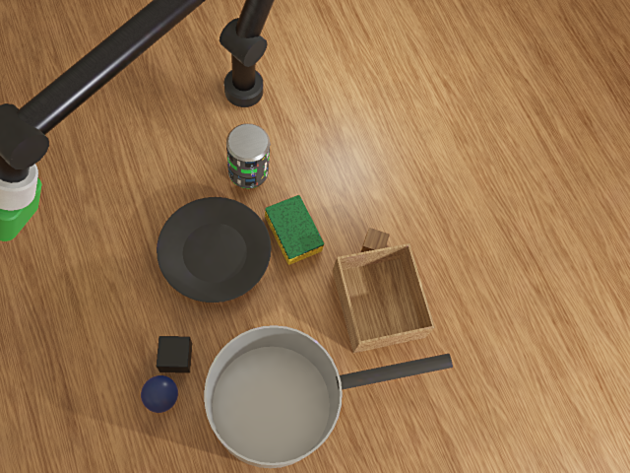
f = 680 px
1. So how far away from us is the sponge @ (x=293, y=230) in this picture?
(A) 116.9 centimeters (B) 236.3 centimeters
A
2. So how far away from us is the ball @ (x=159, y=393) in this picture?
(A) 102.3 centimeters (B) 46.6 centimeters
A
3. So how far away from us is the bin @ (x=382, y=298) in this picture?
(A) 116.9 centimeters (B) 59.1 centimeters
A
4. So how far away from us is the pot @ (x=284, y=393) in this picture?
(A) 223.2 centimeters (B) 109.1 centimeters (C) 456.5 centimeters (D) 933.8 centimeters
B
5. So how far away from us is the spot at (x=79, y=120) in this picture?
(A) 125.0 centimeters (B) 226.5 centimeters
A
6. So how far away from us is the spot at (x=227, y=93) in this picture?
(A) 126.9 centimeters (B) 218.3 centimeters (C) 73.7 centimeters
A
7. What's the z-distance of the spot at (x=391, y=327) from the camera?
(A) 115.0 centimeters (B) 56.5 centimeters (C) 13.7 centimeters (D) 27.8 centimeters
A
